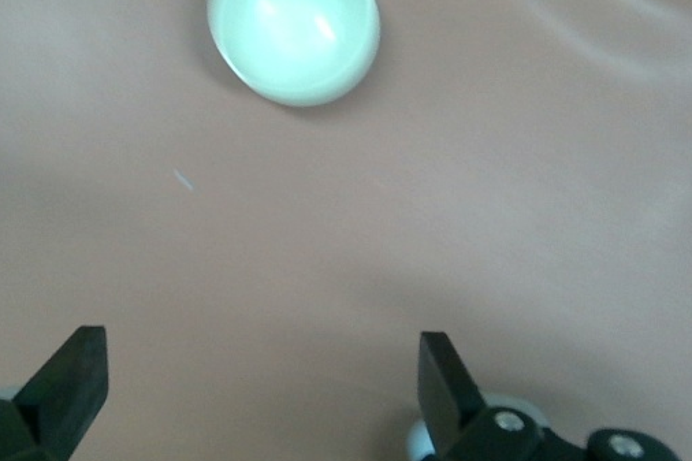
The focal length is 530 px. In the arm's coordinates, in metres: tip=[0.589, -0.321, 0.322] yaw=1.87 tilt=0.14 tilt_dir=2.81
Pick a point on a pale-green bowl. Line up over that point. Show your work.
Pale-green bowl: pixel (293, 17)
Spot straight below the gripper: (256, 237)
Error right in the image: about 0.037 m
Error up in the image: about 0.200 m
Image right, in the arm's axes = (cos(yaw), sin(yaw)) = (cos(1.87), sin(1.87)) = (-0.295, 0.956)
Image up, in the arm's axes = (-sin(yaw), cos(yaw)) = (-0.956, -0.295)
Move = error right * image right + error up * image up = 0.037 * (-0.295, 0.956) + 0.200 * (-0.956, -0.295) = (-0.202, -0.024) m
New position = tip + move = (0.589, -0.321) + (-0.202, -0.024) = (0.387, -0.345) m
Distance to move = sqrt((-0.202)^2 + (-0.024)^2) = 0.203 m
Lined up before the move (within 0.02 m)? 0.203 >= 0.02, so no
